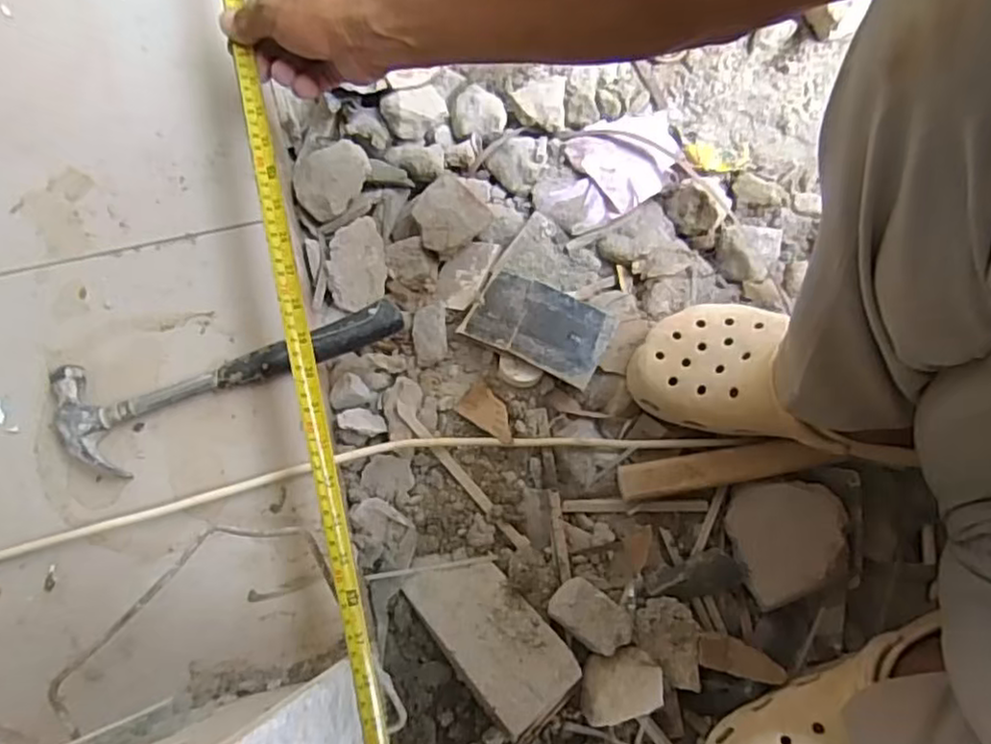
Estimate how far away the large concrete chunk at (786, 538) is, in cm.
53.6
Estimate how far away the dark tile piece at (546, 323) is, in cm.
58.7
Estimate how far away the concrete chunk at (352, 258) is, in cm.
61.7
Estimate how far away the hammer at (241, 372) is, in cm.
52.1
